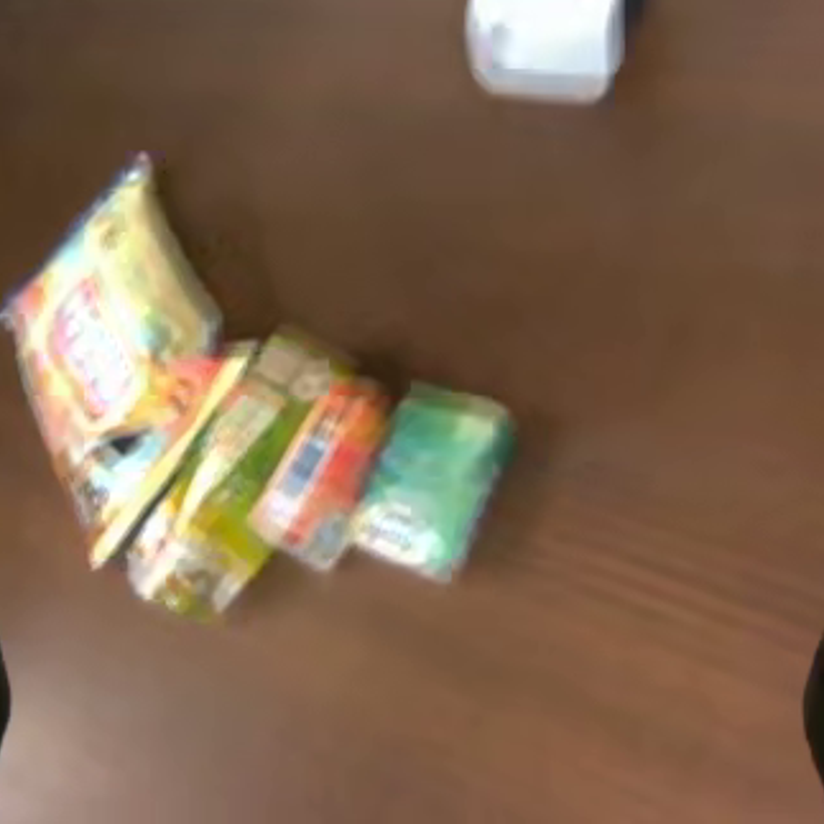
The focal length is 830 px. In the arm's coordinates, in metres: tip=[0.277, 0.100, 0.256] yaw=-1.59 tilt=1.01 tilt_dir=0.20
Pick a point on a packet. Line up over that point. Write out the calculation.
Packet: pixel (108, 317)
Where the gripper would land: (639, 803)
Gap right in the picture ≈ -0.255 m
Gap up in the picture ≈ 0.245 m
Picture right, in the arm's axes = (cos(yaw), sin(yaw)) = (cos(-1.59), sin(-1.59)) = (-0.019, -1.000)
Picture up, in the arm's axes = (-sin(yaw), cos(yaw)) = (1.000, -0.019)
Move = gap right * picture right + gap up * picture up = -0.255 * (-0.019, -1.000) + 0.245 * (1.000, -0.019) = (0.250, 0.250) m
New position = tip + move = (0.277, 0.100) + (0.250, 0.250) = (0.527, 0.350) m
Distance to move = sqrt(0.250^2 + 0.250^2) = 0.354 m
Lined up already (within 0.02 m)? 0.354 >= 0.02, so no
